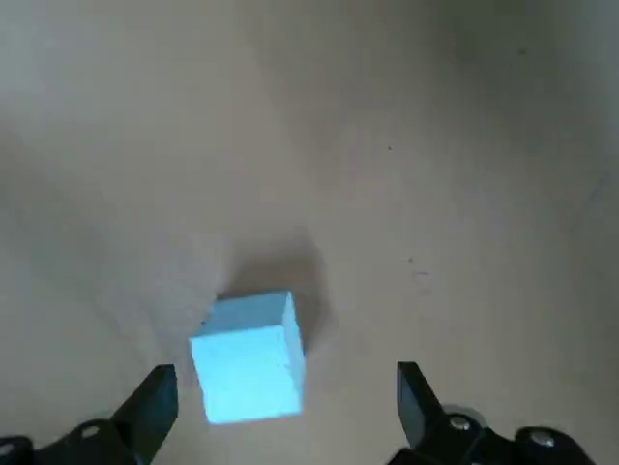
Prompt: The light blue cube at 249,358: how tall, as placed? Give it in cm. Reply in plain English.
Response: As it sits, the light blue cube at 249,358 is 5.8 cm tall.

